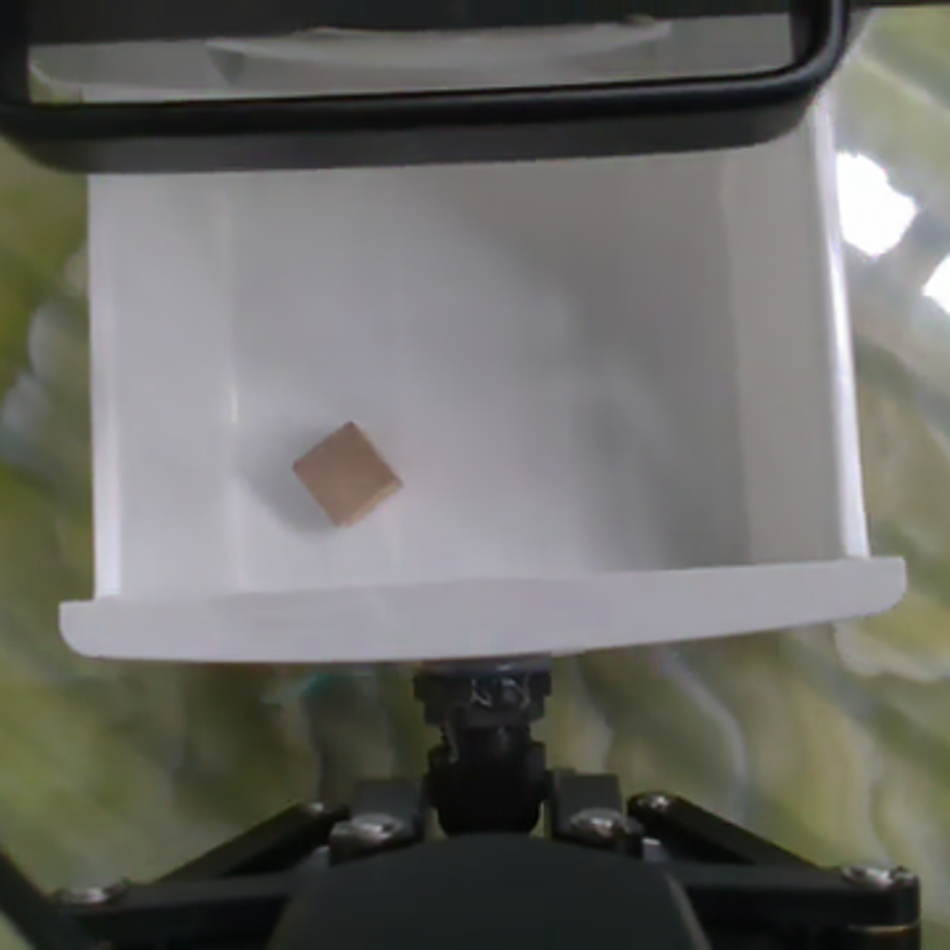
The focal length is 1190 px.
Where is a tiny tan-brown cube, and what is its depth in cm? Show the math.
Location: (347, 473)
Edges: (322, 444), (372, 509)
Span in pixels = sqrt((372 - 322)^2 + (509 - 444)^2) = 82 px
True span: about 2.0 cm
Depth = focal length * true span / span in pixels = 1190 * 2.0 / 82 = 29.0 cm
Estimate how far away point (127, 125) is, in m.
0.194
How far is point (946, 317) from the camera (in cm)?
33.5
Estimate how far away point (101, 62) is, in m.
0.215
